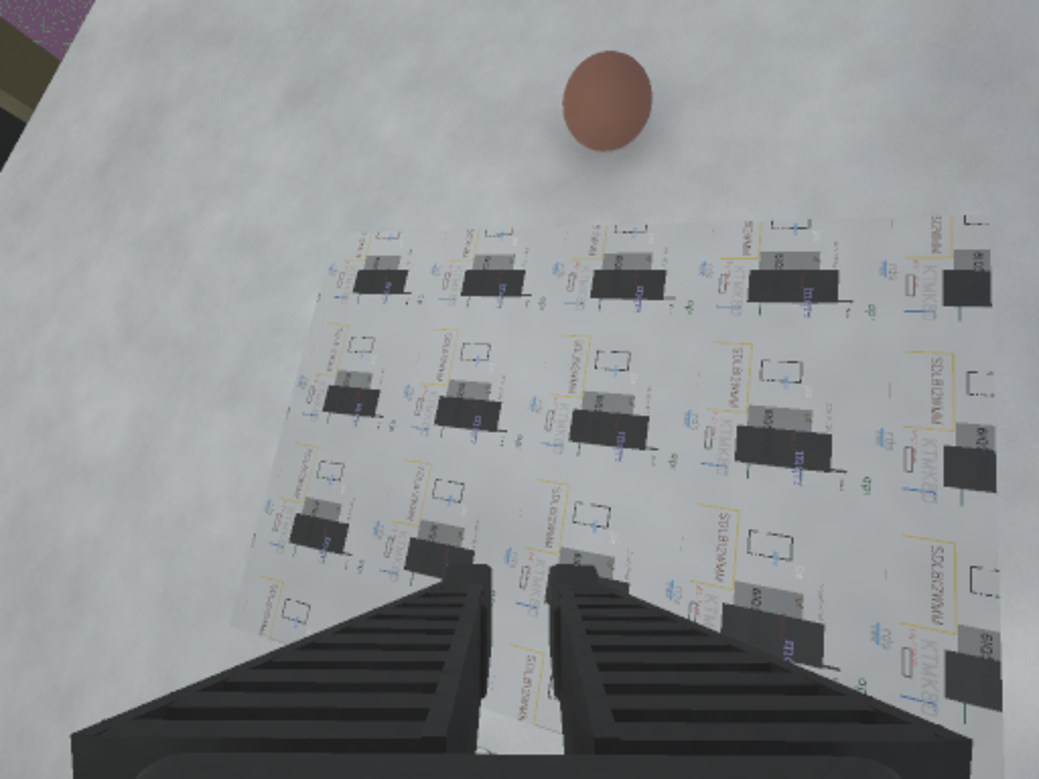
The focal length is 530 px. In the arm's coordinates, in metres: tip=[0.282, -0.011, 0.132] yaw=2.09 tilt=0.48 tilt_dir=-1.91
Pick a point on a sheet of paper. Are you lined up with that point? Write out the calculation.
Sheet of paper: pixel (658, 445)
Where the gripper would land: (608, 575)
Error right in the image ≈ 0.022 m
Error up in the image ≈ 0.049 m
Image right, in the arm's axes = (cos(yaw), sin(yaw)) = (cos(2.09), sin(2.09)) = (-0.496, 0.868)
Image up, in the arm's axes = (-sin(yaw), cos(yaw)) = (-0.868, -0.496)
Move = error right × image right + error up × image up = 0.022 × (-0.496, 0.868) + 0.049 × (-0.868, -0.496) = (-0.053, -0.005) m
Goal = tip + move = (0.282, -0.011) + (-0.053, -0.005) = (0.229, -0.016) m
Length of the move = √((-0.053)² + (-0.005)²) = 0.053 m
Lined up (within 0.02 m)? 0.053 ≥ 0.02, so no
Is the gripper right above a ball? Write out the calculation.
Ball: pixel (607, 100)
Where the gripper would land: (608, 575)
Error right in the image ≈ 0.015 m
Error up in the image ≈ 0.189 m
Image right, in the arm's axes = (cos(yaw), sin(yaw)) = (cos(2.09), sin(2.09)) = (-0.496, 0.868)
Image up, in the arm's axes = (-sin(yaw), cos(yaw)) = (-0.868, -0.496)
Move = error right × image right + error up × image up = 0.015 × (-0.496, 0.868) + 0.189 × (-0.868, -0.496) = (-0.171, -0.081) m
Goal = tip + move = (0.282, -0.011) + (-0.171, -0.081) = (0.111, -0.092) m
Length of the move = √((-0.171)² + (-0.081)²) = 0.189 m
Lined up (within 0.02 m)? 0.189 ≥ 0.02, so no
